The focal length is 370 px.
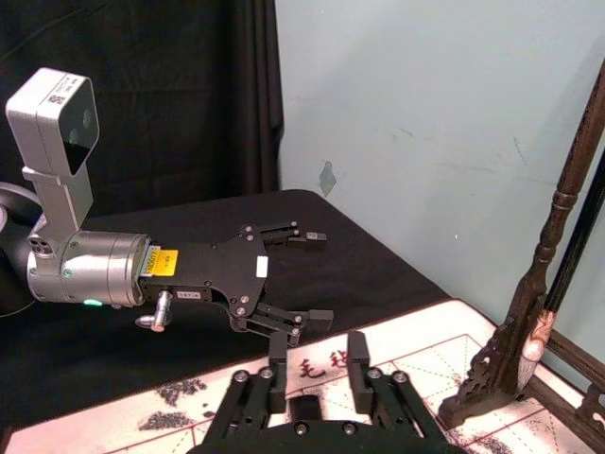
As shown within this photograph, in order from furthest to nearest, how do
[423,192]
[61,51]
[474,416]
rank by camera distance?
[61,51] > [423,192] > [474,416]

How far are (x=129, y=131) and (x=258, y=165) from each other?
302 mm

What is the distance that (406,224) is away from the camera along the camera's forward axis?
0.551m

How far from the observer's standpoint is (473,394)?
12.17 inches

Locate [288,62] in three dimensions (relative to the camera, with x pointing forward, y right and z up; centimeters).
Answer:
(82.5, -2.5, 36.5)

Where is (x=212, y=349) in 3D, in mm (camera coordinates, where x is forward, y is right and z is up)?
(390, -93, -129)

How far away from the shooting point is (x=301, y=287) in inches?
19.30

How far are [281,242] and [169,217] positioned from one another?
1.376 ft

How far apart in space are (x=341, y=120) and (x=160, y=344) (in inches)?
18.64

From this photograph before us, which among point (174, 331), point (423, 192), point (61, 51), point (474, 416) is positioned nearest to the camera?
point (474, 416)

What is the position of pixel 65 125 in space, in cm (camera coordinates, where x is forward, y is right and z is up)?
(18.2, -11.6, 5.0)

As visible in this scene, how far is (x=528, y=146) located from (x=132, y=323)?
0.462 m

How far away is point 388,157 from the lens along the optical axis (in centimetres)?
56.4

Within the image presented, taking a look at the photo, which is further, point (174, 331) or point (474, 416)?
point (174, 331)

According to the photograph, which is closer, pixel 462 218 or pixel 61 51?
pixel 462 218

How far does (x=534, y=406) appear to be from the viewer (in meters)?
0.331

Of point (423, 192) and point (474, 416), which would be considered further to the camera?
point (423, 192)

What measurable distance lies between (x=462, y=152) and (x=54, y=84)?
1.328 feet

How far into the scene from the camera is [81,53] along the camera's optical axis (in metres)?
0.719

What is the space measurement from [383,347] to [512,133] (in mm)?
258

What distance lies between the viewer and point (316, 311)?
0.907 ft

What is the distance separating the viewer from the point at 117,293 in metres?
0.273

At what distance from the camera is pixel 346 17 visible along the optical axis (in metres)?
0.602
